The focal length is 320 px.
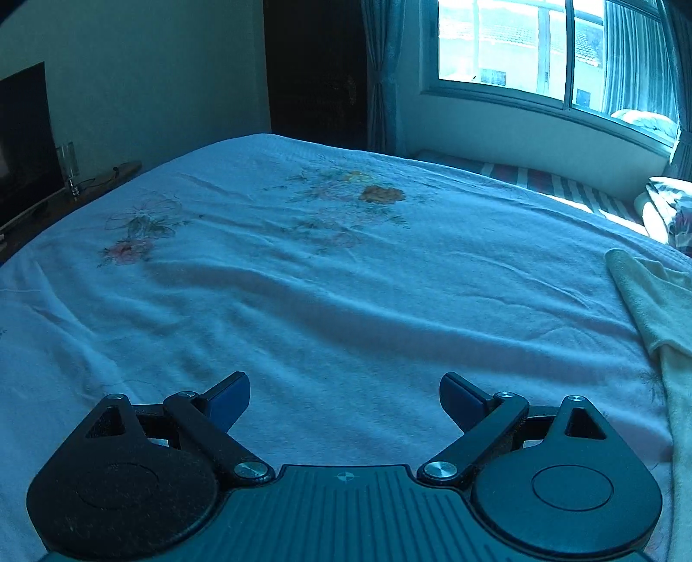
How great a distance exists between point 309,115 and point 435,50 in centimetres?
101.9

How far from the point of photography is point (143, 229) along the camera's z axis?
353mm

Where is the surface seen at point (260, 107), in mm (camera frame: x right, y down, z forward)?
(-674, -1528, 2179)

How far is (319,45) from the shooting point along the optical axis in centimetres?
169.7

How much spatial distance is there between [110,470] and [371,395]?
14.6 centimetres

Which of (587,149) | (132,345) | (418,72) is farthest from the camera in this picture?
(418,72)

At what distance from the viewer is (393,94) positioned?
1631 mm

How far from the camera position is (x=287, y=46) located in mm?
1800

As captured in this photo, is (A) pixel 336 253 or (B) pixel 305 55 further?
(B) pixel 305 55

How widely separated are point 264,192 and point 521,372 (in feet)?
1.297

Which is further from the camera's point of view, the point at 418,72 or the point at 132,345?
the point at 418,72

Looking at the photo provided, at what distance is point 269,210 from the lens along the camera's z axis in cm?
38.4

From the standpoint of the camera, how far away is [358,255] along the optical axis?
294mm

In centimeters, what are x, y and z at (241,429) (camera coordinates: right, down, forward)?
(-5.7, 7.2, 16.4)

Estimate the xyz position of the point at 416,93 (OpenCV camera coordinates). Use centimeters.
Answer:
(44.1, -128.2, 167.2)

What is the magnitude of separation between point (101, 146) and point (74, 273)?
1.661 metres

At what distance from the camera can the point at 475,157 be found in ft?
5.679

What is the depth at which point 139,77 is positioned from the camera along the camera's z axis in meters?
1.269

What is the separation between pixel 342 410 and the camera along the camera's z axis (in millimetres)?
171

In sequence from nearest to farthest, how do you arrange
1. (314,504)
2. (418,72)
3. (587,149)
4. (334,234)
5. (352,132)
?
(314,504), (334,234), (587,149), (418,72), (352,132)

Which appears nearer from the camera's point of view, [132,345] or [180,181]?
[132,345]

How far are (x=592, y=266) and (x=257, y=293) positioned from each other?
1.134ft

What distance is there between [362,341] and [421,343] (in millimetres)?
39
